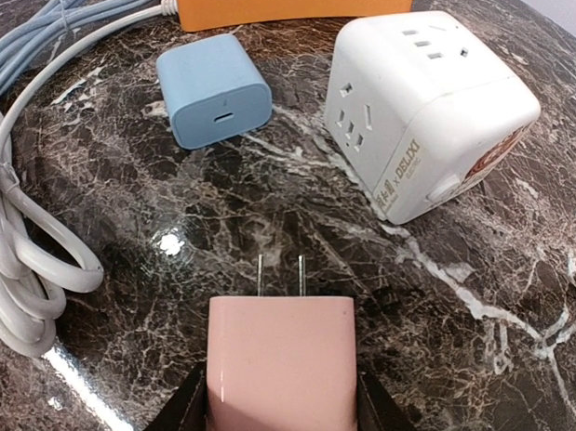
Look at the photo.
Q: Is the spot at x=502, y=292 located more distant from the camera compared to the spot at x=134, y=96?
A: no
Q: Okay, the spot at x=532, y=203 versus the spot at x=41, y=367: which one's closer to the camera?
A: the spot at x=41, y=367
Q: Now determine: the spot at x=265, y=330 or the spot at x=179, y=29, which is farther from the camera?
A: the spot at x=179, y=29
